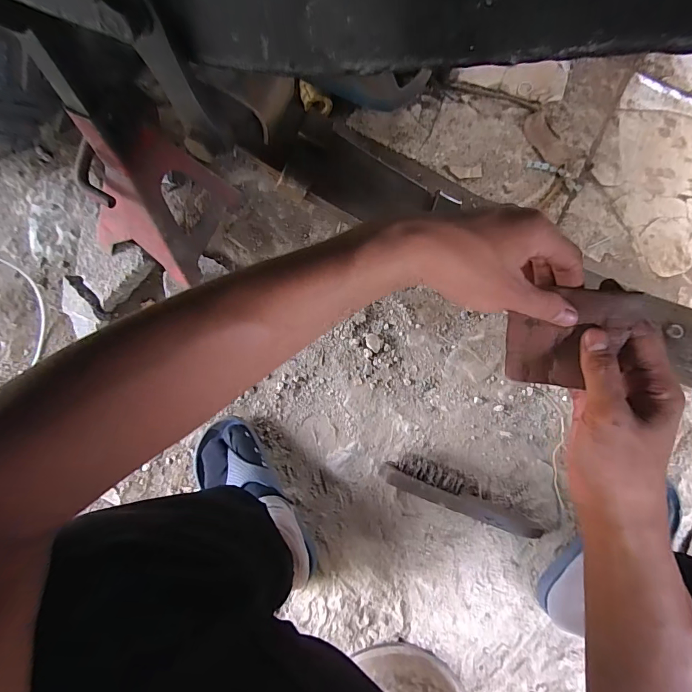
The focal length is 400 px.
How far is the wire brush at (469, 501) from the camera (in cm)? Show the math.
Edges: (380, 469), (544, 534)
Real size across the line of sight ≈ 25.3 cm
Size in pixels = √((544 − 380)² + (534 − 469)²) = 176 px
Depth = focal length × real size / size in pixels = 400 × 25.3 / 176 = 57.5 cm
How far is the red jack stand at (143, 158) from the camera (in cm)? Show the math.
Edges: (20, 35), (210, 239)
Real size across the line of sight ≈ 35.0 cm
Size in pixels = √((210 − 20)² + (239 − 35)²) = 279 px
Depth = focal length × real size / size in pixels = 400 × 35.0 / 279 = 50.2 cm
